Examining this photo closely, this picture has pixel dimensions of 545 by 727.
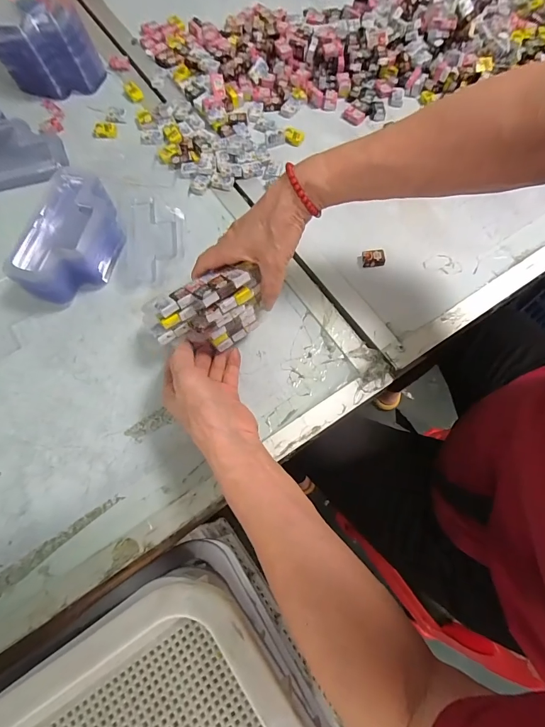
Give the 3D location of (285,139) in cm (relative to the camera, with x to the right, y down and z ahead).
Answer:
(2.1, -29.1, 50.7)

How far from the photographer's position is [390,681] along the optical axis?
0.605ft

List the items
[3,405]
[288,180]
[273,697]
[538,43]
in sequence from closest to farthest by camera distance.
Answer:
[273,697], [288,180], [3,405], [538,43]

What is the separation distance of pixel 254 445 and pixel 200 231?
29.2cm

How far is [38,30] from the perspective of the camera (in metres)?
0.518

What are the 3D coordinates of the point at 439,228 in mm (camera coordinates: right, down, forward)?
(202, -157, 435)

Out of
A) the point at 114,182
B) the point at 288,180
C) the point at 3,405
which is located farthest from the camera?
the point at 114,182

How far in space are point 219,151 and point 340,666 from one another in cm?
54.8

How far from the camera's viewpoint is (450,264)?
0.421 metres

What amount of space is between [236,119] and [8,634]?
2.053 ft

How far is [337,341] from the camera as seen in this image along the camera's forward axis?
15.22 inches

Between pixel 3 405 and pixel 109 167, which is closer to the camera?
pixel 3 405

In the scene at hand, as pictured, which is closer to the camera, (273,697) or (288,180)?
(273,697)

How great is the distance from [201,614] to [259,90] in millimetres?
628

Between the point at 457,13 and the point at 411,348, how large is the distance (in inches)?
20.21

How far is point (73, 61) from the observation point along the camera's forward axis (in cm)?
54.7

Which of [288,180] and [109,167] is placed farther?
[109,167]

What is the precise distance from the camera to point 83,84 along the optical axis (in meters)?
0.569

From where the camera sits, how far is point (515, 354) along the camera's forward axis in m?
0.488

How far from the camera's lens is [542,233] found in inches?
17.29

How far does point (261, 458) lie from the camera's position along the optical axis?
27.9 cm

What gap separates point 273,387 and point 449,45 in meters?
0.559

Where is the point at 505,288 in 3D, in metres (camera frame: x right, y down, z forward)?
(0.268, -0.082, 0.405)
